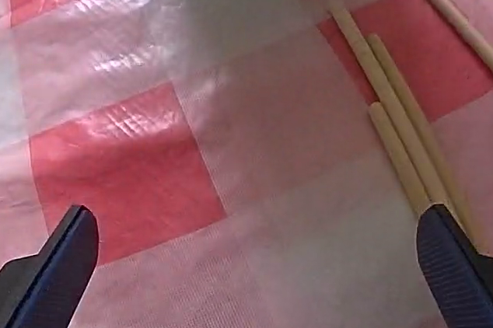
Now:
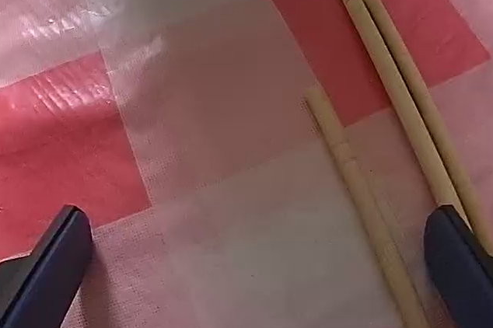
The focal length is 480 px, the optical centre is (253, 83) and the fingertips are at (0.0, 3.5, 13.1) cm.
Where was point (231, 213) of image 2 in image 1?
[297, 220]
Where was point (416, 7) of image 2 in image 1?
[446, 37]
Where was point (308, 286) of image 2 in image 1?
[366, 280]
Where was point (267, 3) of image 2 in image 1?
[318, 36]
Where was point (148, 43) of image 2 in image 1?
[215, 74]
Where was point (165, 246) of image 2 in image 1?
[239, 250]
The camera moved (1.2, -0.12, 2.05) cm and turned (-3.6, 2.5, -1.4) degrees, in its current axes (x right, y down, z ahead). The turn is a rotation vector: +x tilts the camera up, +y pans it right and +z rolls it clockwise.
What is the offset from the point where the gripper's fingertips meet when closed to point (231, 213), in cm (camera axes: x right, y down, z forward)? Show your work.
Same point in image 1: (297, 220)
Lens distortion: small
Without the rotation = (297, 220) rotated by (3.6, -2.5, 1.4) degrees = (272, 188)
Shift in x = 272 - 231 = 41 px
Pixels from centre = 272 - 253 = 19 px
Depth = (focal length * move right - pixels from centre * move ahead) / shift = (480 * 1.2 - 19 * 2.05) / 41 = (576 - 38.95) / 41 = 537.05 / 41 = 13.1 cm
Right of the camera = (x - centre x) * depth / focal length = (231 - 253) * 13.1 / 480 = -0.6 cm
Down from the camera = (y - centre y) * depth / focal length = (213 - 83) * 13.1 / 480 = 3.5 cm
From the fingertips = (right, down, depth) - fingertips = (-0.6, 3.5, 13.1) - (0.0, 3.5, 13.1) = (-0.6, 0.0, 0.0) cm
Between the fingers? yes
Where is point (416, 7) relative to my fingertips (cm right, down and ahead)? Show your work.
Same point in image 1: (446, 37)
Lens distortion: too large to triangulate
Depth by eye: about 15.4 cm
Right of the camera: about 5.5 cm
Down from the camera: about -2.6 cm
From the fingertips = (right, down, depth) - fingertips = (5.5, -2.6, 15.4) - (0.0, 3.5, 13.1) = (5.5, -6.1, 2.3) cm
Between the fingers? no
